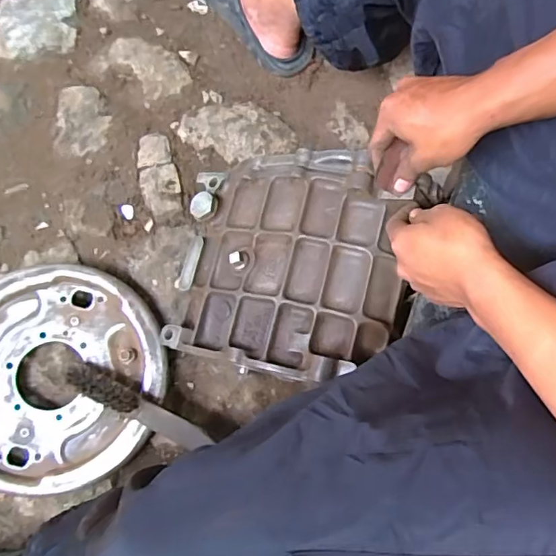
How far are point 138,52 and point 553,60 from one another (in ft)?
2.256

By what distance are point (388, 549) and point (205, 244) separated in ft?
1.423

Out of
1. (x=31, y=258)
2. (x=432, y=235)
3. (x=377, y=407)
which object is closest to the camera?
(x=377, y=407)

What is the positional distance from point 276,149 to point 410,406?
0.568m

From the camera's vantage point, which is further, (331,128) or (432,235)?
(331,128)

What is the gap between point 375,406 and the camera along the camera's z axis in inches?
12.95

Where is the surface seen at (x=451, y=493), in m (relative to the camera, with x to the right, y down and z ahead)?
(0.099, 0.123, 0.279)

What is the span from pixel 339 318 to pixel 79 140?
1.766 ft

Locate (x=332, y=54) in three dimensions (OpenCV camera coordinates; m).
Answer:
(0.078, -0.308, 0.724)

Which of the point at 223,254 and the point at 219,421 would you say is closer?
the point at 223,254

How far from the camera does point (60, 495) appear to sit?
0.671m

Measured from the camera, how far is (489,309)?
1.226 ft

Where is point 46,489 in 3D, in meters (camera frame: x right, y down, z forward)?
(-0.291, 0.270, 0.667)

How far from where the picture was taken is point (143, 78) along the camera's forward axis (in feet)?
2.822

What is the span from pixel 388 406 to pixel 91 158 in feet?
2.217

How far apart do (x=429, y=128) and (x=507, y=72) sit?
0.073 metres

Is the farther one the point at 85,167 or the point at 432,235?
the point at 85,167

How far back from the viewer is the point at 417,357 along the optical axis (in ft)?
1.278

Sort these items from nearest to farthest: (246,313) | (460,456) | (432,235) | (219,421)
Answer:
(460,456), (432,235), (246,313), (219,421)

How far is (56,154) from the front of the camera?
838 mm

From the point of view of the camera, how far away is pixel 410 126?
0.448 m

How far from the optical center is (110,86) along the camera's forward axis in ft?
2.814

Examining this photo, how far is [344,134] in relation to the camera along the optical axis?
2.678 feet
